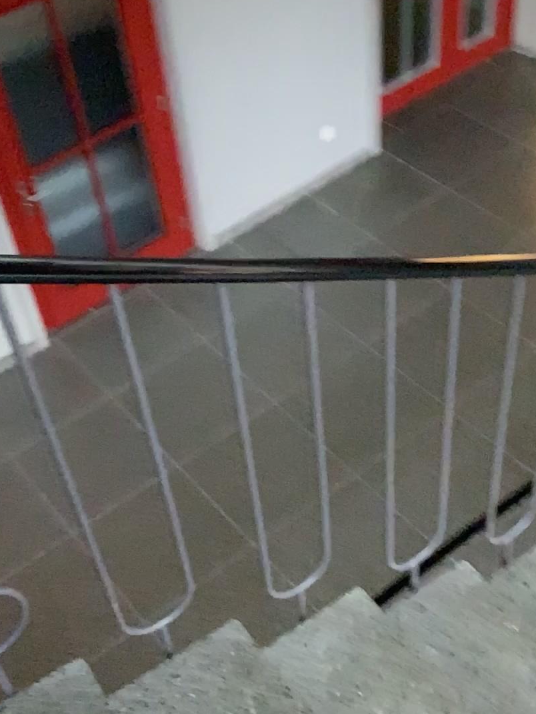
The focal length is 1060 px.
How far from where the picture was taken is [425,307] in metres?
1.76

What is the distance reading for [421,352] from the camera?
5.96 feet

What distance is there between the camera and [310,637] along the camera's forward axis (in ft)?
6.74

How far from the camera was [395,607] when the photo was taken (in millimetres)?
2207

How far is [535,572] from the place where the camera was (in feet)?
8.25

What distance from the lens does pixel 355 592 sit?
6.93 feet

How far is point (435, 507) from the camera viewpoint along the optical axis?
2.08m
